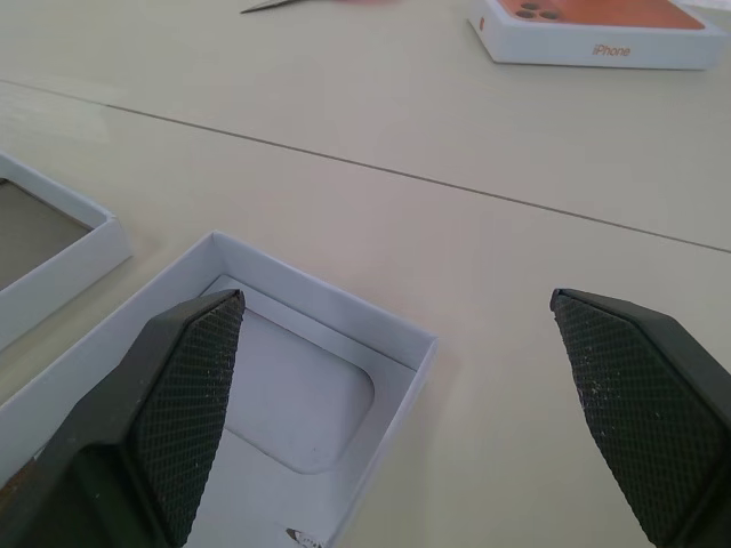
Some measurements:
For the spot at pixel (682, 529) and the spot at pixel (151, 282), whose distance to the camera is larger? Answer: spot at pixel (151, 282)
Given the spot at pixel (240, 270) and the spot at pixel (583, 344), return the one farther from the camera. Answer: spot at pixel (240, 270)
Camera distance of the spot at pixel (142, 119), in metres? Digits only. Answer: 0.278
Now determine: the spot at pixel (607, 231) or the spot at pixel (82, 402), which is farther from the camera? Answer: spot at pixel (607, 231)
